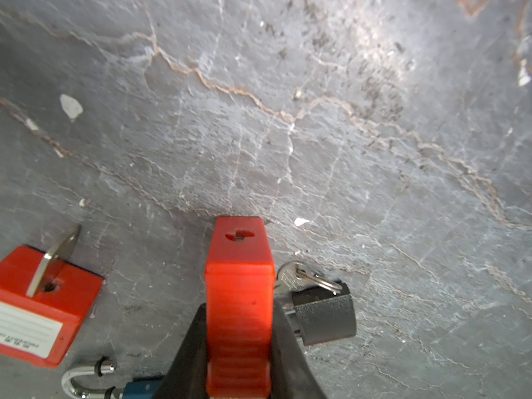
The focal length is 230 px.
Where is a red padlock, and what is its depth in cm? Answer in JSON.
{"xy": [36, 293], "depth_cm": 9.1}
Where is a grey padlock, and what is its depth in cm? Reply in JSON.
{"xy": [325, 311], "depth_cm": 11.2}
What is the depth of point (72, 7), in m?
0.069
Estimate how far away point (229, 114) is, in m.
0.084
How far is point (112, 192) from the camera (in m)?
0.096
